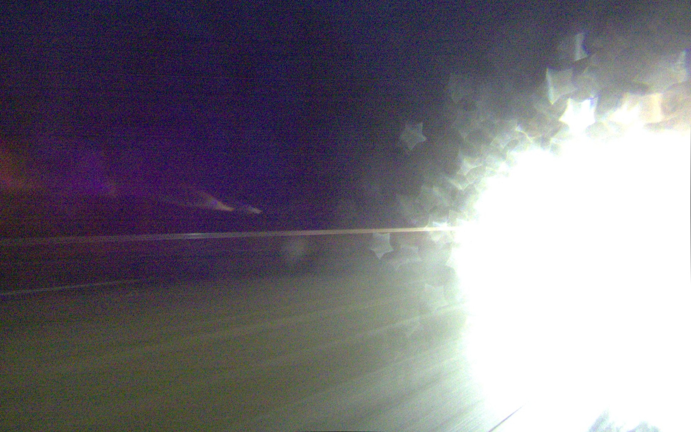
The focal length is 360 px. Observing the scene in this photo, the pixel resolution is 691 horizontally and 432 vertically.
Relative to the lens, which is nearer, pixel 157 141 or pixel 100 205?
pixel 157 141

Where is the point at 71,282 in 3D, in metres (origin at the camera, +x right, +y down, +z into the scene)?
(-5.45, 1.38, 7.22)

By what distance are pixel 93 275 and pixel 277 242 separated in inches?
577

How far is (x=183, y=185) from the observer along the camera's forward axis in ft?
106

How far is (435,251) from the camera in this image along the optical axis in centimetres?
1372

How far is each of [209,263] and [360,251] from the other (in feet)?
19.1

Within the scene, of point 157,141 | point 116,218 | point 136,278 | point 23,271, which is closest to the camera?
point 136,278

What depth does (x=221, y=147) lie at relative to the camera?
3734 centimetres

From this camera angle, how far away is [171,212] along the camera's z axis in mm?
29673

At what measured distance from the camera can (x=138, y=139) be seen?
3042 centimetres

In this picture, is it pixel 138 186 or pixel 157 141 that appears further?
pixel 157 141

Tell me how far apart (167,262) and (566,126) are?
7583cm

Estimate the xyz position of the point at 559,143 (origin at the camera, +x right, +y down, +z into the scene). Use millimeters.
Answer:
(40736, -12204, 66448)

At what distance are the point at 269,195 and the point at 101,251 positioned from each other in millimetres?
49891

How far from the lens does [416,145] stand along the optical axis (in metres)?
45.2

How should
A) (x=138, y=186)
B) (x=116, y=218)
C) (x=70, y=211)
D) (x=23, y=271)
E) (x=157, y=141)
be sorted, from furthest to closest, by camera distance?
1. (x=116, y=218)
2. (x=70, y=211)
3. (x=157, y=141)
4. (x=138, y=186)
5. (x=23, y=271)

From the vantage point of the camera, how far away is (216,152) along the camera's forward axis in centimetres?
3849

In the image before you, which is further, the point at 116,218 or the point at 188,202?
the point at 116,218

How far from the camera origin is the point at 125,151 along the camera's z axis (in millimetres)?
27559

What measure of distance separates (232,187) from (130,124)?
9591mm

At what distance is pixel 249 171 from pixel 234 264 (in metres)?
29.8

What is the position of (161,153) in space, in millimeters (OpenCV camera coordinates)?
(-14667, -4577, 29204)

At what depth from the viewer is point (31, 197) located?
21.7 metres
